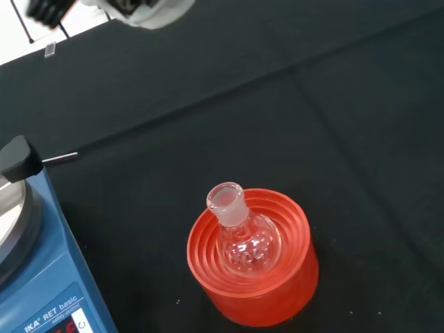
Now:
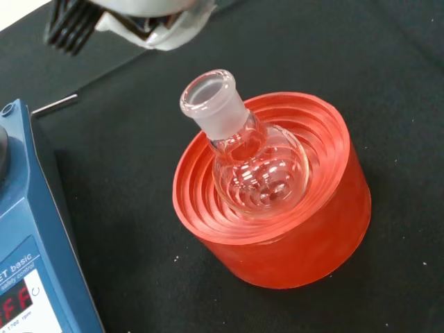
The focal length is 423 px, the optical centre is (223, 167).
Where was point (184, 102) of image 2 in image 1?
[211, 202]
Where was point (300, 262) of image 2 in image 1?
[274, 309]
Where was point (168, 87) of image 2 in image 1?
[163, 158]
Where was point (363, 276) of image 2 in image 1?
[312, 319]
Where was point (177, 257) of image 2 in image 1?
[178, 300]
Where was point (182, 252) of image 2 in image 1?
[182, 297]
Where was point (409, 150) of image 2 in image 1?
[343, 233]
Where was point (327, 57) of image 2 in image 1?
[289, 154]
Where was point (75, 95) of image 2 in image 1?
[76, 153]
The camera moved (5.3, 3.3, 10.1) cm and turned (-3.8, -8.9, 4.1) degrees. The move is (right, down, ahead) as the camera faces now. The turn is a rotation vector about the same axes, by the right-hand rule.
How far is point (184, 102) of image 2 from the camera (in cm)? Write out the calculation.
In image 1: (211, 202)
Lens distortion: small
Corrected for the turn = (211, 202) rotated by (3.8, 8.9, -4.1) degrees = (278, 172)
Parallax in x = 278 - 184 = 94 px
Pixels from centre = 278 - 223 = 55 px
Depth = (focal length * move right - pixels from centre * move ahead) / parallax = (423 * 5.3 - 55 * 10.1) / 94 = (2241.9 - 555.5) / 94 = 1686.4 / 94 = 17.9 cm
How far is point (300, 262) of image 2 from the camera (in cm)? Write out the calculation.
In image 1: (274, 309)
Lens distortion: small
Corrected for the turn = (274, 309) rotated by (3.8, 8.9, -4.1) degrees = (350, 276)
Parallax in x = 350 - 300 = 50 px
Pixels from centre = 350 - 223 = 127 px
Depth = (focal length * move right - pixels from centre * move ahead) / parallax = (423 * 5.3 - 127 * 10.1) / 50 = (2241.9 - 1282.7) / 50 = 959.2 / 50 = 19.2 cm
